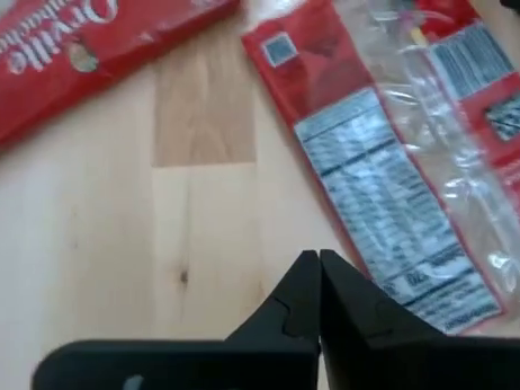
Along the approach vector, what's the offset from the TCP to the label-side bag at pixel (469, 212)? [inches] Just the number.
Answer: 2
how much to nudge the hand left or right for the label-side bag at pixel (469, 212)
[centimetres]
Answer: right 7
